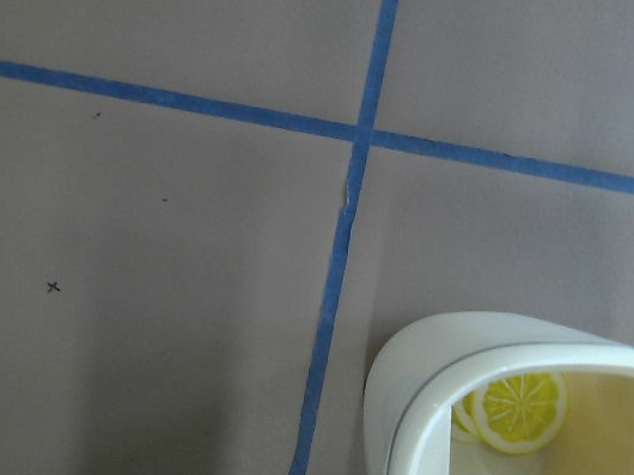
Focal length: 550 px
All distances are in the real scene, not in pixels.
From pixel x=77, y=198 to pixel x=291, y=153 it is 0.13 m.
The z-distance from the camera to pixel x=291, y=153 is 0.33 m.
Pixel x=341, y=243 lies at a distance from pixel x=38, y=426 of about 0.22 m.
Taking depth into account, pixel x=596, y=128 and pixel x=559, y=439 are 0.19 m apart.
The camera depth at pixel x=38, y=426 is 0.33 m.
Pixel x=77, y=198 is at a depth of 0.33 m.
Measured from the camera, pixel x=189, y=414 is 0.33 m away.
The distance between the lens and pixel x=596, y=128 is 0.34 m.
